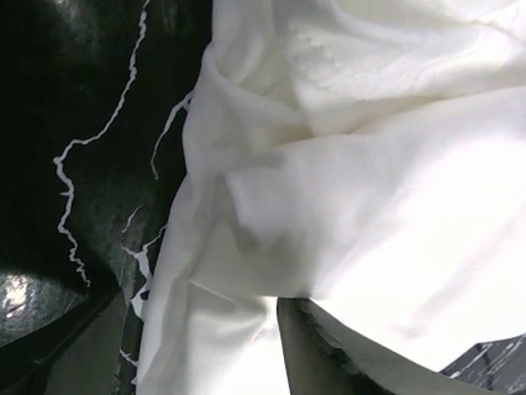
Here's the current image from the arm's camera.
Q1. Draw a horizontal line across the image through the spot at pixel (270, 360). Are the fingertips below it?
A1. no

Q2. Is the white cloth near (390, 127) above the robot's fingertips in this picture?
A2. yes

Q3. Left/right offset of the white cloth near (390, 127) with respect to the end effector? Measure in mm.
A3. 43 right

